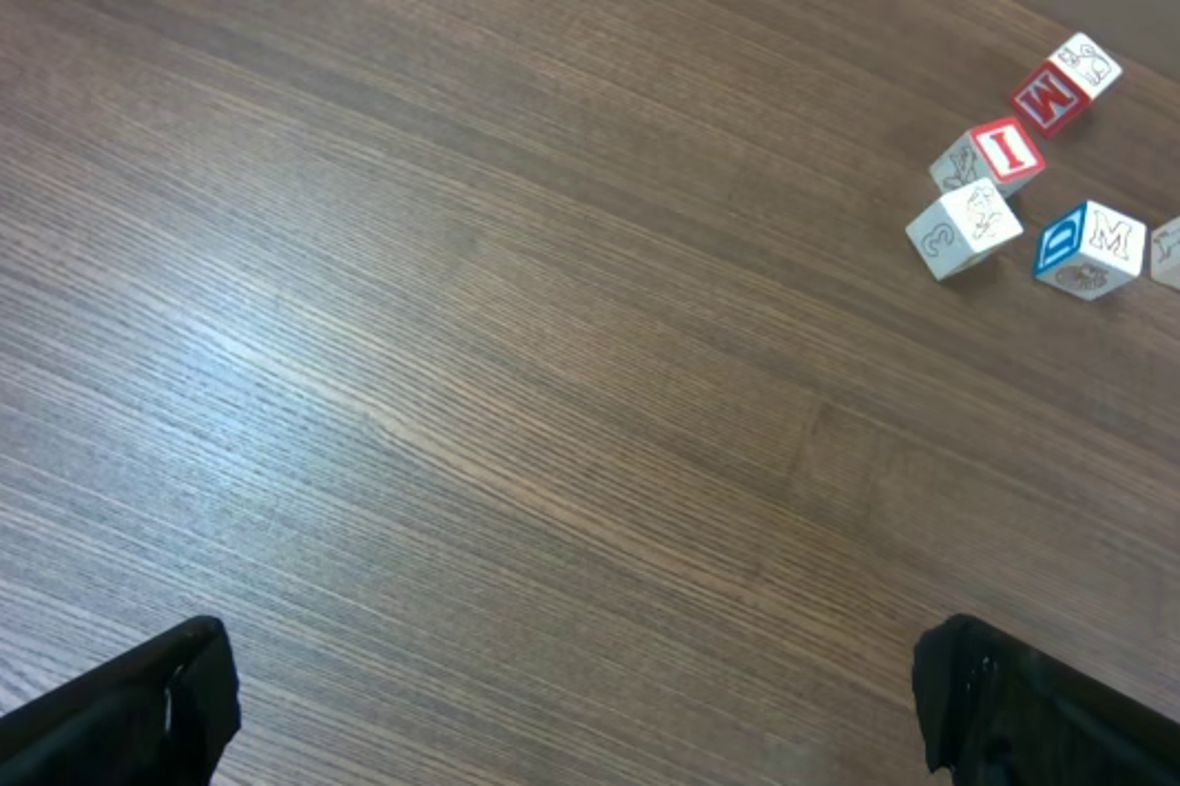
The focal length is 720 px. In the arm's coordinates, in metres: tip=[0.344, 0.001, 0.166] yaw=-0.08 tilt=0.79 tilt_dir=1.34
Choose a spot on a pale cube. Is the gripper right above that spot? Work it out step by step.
Pale cube: at (964, 229)
Where the gripper would land: (508, 643)
Offset right in the picture: about 0.191 m
Offset up in the picture: about 0.175 m
Picture right, in the arm's axes = (cos(yaw), sin(yaw)) = (cos(-0.08), sin(-0.08)) = (0.997, -0.080)
Picture up, in the arm's axes = (-sin(yaw), cos(yaw)) = (0.080, 0.997)
Move = offset right * picture right + offset up * picture up = 0.191 * (0.997, -0.080) + 0.175 * (0.080, 0.997) = (0.204, 0.159) m
Goal = tip + move = (0.344, 0.001) + (0.204, 0.159) = (0.548, 0.160) m
Length of the move = sqrt(0.204^2 + 0.159^2) = 0.259 m
Lined up (within 0.02 m)? 0.259 >= 0.02, so no
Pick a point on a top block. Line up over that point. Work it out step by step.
Top block: at (1081, 69)
Where the gripper would land: (508, 643)
Offset right in the picture: about 0.270 m
Offset up in the picture: about 0.273 m
Picture right, in the arm's axes = (cos(yaw), sin(yaw)) = (cos(-0.08), sin(-0.08)) = (0.997, -0.080)
Picture up, in the arm's axes = (-sin(yaw), cos(yaw)) = (0.080, 0.997)
Move = offset right * picture right + offset up * picture up = 0.270 * (0.997, -0.080) + 0.273 * (0.080, 0.997) = (0.291, 0.251) m
Goal = tip + move = (0.344, 0.001) + (0.291, 0.251) = (0.635, 0.252) m
Length of the move = sqrt(0.291^2 + 0.251^2) = 0.384 m
Already lined up (within 0.02 m)? 0.384 >= 0.02, so no
